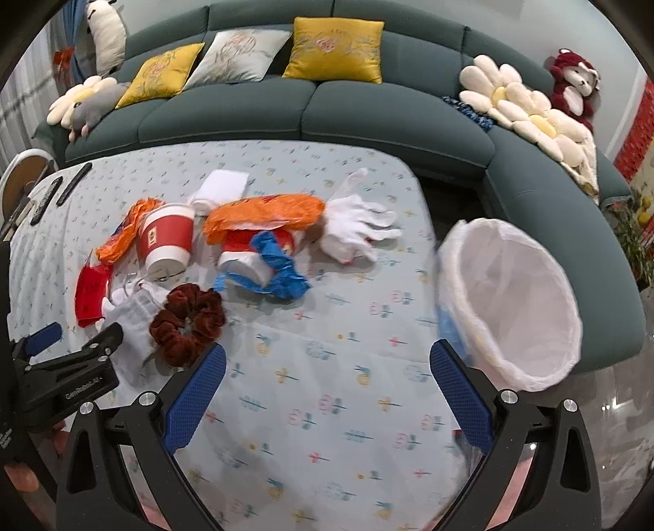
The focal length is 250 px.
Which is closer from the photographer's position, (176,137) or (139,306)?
(139,306)

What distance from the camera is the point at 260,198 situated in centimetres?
26.5

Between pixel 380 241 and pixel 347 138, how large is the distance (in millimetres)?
584

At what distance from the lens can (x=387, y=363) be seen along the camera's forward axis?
22.6 centimetres

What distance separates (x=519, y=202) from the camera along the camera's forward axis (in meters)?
0.562

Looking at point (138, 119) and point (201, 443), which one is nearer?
point (201, 443)

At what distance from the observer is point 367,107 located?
0.709 metres

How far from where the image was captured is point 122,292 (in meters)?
0.230

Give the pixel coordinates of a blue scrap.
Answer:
(277, 265)

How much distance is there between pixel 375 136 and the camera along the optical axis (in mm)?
724

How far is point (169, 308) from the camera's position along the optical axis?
0.665 ft

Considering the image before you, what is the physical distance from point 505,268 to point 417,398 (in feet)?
0.960

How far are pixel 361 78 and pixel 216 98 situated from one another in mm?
598

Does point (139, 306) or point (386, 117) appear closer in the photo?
point (139, 306)

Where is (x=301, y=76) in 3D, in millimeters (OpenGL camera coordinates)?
(-117, 866, -854)

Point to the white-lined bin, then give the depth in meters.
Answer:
(511, 302), 0.375 meters

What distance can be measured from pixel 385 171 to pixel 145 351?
0.423m

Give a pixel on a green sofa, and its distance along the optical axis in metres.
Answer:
(368, 114), 0.699 metres

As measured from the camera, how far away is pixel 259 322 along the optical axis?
0.240m

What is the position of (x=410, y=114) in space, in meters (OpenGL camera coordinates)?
(0.280, 0.548, -0.709)
